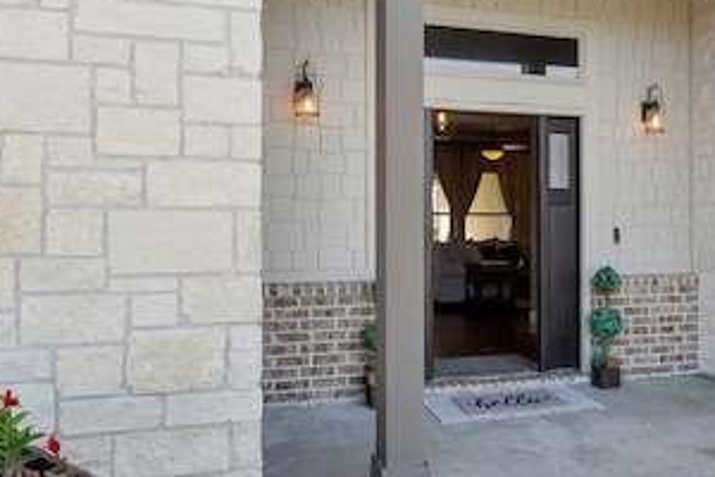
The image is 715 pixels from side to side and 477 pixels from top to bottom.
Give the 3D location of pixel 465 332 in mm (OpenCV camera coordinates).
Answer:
(1292, 1081, 7927)

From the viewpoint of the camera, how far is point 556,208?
564 cm

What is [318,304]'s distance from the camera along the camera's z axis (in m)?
5.27

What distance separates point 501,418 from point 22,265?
314 centimetres

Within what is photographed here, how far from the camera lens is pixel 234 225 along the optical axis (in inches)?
105

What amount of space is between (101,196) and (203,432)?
913mm

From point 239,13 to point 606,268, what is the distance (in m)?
3.92

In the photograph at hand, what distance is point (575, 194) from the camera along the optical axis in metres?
5.63

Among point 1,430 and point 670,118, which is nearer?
point 1,430

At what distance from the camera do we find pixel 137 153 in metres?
2.62

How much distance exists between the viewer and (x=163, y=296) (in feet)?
8.68

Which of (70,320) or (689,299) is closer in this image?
(70,320)

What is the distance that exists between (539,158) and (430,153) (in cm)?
92

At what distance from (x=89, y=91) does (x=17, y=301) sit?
2.46ft

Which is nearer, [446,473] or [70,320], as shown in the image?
[70,320]

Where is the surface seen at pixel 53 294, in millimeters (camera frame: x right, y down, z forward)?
(-1001, 188, 2599)

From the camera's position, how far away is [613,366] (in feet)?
17.4

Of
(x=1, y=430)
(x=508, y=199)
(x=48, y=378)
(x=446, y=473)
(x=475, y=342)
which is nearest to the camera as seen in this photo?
(x=1, y=430)

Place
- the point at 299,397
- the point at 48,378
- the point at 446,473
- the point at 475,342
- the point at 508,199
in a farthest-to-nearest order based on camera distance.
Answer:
the point at 508,199 → the point at 475,342 → the point at 299,397 → the point at 446,473 → the point at 48,378

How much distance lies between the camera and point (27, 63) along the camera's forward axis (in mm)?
2579

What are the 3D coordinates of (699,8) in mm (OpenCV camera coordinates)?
(2995, -2015, 5618)

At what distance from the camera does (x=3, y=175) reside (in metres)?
2.57

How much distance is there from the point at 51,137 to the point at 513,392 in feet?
12.5
